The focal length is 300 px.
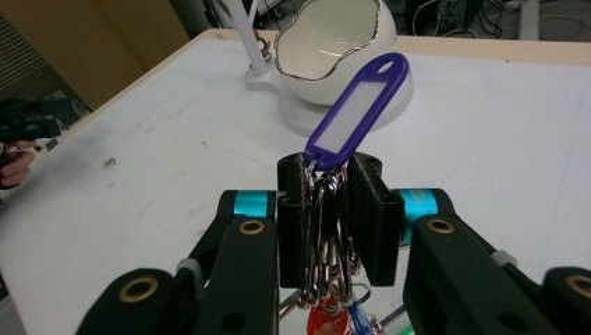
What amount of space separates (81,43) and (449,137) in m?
1.909

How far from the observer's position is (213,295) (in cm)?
5.1

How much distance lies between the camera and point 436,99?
1.095ft

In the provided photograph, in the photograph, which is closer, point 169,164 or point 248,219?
point 248,219

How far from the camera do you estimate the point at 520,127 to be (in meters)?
0.278

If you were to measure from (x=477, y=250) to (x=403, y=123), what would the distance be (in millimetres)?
282

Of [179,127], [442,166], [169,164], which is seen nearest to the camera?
[442,166]

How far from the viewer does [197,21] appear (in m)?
2.255

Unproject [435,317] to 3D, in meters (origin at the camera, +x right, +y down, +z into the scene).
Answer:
(0.029, 0.031, 0.062)

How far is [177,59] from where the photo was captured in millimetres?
638

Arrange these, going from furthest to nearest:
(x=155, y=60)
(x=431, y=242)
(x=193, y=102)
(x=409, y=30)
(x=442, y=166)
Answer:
(x=155, y=60), (x=409, y=30), (x=193, y=102), (x=442, y=166), (x=431, y=242)

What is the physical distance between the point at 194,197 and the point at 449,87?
1.031 feet

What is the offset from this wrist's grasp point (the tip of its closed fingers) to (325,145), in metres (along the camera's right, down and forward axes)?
(0.003, -0.015, 0.005)

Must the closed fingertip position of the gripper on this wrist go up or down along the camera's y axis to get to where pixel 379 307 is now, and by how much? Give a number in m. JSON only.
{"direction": "down", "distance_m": 0.092}

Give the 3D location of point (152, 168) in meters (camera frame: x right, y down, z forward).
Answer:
(-0.191, 0.002, 0.404)

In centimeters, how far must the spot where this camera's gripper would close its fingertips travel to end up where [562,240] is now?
20.3

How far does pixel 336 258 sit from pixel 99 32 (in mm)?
2000

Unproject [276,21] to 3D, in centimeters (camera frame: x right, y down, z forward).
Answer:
(-14.8, -114.3, 237.9)

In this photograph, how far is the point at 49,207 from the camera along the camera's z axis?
1.358ft

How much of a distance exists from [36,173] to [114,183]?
194mm

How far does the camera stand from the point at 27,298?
0.314 metres

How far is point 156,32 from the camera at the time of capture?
1.821 metres

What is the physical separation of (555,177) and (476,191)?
0.058m

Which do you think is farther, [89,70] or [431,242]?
[89,70]

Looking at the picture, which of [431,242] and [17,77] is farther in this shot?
[17,77]

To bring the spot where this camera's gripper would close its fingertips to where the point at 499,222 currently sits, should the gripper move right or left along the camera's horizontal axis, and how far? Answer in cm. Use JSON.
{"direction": "right", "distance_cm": 14.5}

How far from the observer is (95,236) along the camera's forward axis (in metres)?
0.346
